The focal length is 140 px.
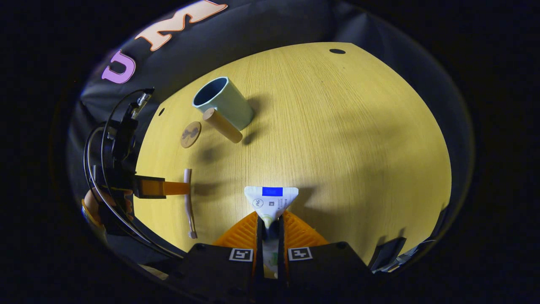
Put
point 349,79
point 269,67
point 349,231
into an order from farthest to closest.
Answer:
point 269,67
point 349,79
point 349,231

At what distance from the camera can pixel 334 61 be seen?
0.786ft

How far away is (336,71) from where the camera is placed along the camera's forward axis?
0.743 feet

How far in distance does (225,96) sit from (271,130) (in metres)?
0.100

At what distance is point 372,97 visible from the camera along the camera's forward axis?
0.600 ft

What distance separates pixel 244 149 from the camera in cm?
23.7

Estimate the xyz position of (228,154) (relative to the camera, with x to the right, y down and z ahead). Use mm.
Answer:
(-79, -2, 245)

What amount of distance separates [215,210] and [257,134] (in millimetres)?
176

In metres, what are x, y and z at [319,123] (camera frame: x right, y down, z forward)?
(0.080, -0.059, 0.205)

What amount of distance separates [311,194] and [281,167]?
0.063m

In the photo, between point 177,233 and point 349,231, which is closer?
point 349,231

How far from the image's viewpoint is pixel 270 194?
119 millimetres

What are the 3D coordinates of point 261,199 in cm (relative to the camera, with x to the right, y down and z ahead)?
(-0.8, 4.4, 11.6)

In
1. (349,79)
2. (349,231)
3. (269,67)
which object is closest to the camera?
(349,231)

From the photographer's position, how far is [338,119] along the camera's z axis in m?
0.196

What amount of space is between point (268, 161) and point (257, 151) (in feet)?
0.089

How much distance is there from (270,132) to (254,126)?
3.7cm

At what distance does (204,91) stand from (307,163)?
0.221 m

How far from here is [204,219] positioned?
219 mm

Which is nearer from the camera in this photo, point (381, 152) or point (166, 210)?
point (381, 152)

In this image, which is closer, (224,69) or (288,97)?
(288,97)

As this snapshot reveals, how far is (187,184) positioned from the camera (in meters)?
0.245

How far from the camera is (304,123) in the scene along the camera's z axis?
0.214 metres
